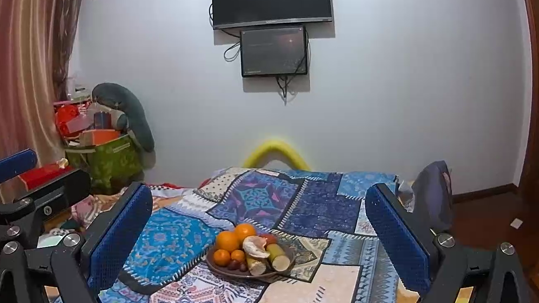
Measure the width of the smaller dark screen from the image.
1.3 ft
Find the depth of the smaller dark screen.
4.8 ft
